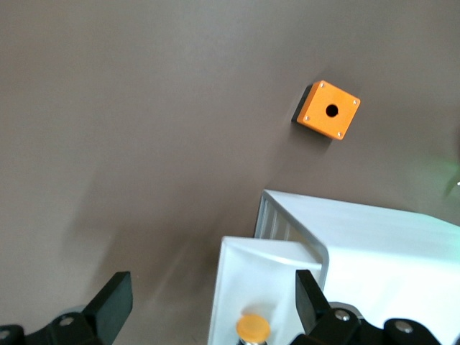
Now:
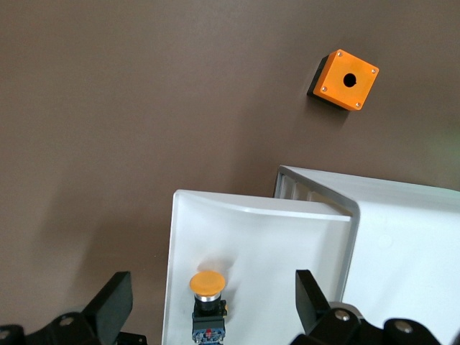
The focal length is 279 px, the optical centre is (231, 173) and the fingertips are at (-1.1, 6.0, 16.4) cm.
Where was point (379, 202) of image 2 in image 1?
[350, 246]
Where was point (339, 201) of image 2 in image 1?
[312, 242]
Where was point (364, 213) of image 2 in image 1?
[333, 261]
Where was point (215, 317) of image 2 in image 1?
out of view
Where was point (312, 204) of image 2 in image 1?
[286, 245]
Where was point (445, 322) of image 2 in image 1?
out of view
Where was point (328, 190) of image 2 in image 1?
[303, 229]
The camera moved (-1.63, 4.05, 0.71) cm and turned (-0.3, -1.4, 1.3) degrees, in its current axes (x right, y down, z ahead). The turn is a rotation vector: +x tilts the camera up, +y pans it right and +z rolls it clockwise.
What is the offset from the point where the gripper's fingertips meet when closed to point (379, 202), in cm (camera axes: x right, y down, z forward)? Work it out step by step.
In image 1: (350, 246)
Lens distortion: small
Corrected for the turn = (350, 246) rotated by (0.3, 1.4, -1.3) degrees = (360, 242)
Parallax in y = 242 - 202 = 40 px
Pixels from centre = 242 - 173 = 69 px
Depth = (focal length · move down - pixels from centre · move ahead) / parallax = (279 · 4.05 - 69 · 0.71) / 40 = (1129.95 - 48.99) / 40 = 1080.96 / 40 = 27.0 cm
Right of the camera ≈ 14.5 cm
Down from the camera ≈ 2.8 cm
Offset = (right, down, depth) - fingertips = (14.5, 2.8, 27.0) - (-1.1, 6.0, 16.4) = (15.6, -3.2, 10.6) cm
Is that point where the fingertips would close? no
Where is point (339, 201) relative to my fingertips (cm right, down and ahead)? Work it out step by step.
In image 1: (312, 242)
Lens distortion: small
Corrected for the turn = (312, 242) rotated by (0.3, 1.4, -1.3) degrees = (321, 239)
Parallax in y = 239 - 201 = 38 px
Pixels from centre = 239 - 173 = 66 px
Depth = (focal length · move down - pixels from centre · move ahead) / parallax = (279 · 4.05 - 66 · 0.71) / 38 = (1129.95 - 46.86) / 38 = 1083.09 / 38 = 28.5 cm
Right of the camera = (x - centre x) · depth / focal length = (339 - 231) · 28.5 / 279 = 11.0 cm
Down from the camera = (y - centre y) · depth / focal length = (201 - 173) · 28.5 / 279 = 2.9 cm
Offset = (right, down, depth) - fingertips = (11.0, 2.9, 28.5) - (-1.1, 6.0, 16.4) = (12.1, -3.1, 12.1) cm
Is that point where the fingertips would close? no
